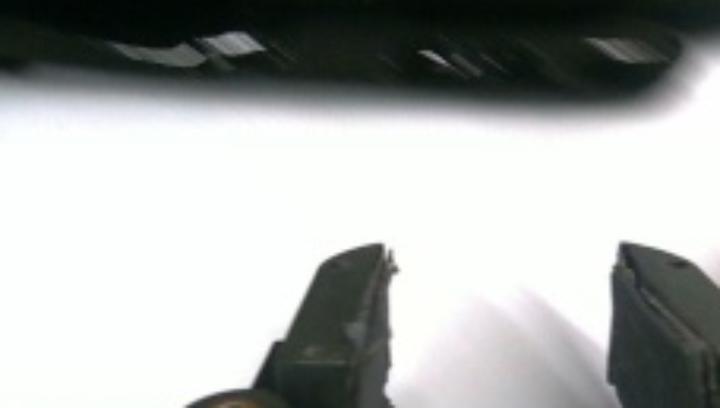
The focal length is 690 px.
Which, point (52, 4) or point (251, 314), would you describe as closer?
point (251, 314)

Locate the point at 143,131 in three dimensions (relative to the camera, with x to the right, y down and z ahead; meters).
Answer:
(-0.046, -0.015, 0.157)

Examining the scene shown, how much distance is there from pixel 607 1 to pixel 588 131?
31mm

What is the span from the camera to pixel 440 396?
0.113m

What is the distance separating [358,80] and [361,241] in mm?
41

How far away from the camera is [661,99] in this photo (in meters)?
0.145

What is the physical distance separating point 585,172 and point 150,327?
8.9cm

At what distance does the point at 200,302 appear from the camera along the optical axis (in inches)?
5.15

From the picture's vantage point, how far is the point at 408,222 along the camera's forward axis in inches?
5.30

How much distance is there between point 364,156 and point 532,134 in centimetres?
3.5

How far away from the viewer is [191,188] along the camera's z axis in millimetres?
146

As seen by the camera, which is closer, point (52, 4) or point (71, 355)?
point (71, 355)

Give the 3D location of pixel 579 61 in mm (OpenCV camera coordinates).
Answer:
(48, -31, 148)

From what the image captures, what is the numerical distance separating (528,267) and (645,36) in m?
0.063

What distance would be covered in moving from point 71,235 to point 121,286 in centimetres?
1.7

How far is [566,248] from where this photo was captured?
4.98 inches

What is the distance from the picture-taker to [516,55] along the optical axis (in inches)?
5.90

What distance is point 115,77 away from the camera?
0.167 m

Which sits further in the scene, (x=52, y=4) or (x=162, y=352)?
(x=52, y=4)

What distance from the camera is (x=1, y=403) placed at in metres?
0.125

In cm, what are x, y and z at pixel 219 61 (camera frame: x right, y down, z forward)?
(-3.1, -3.2, 16.3)
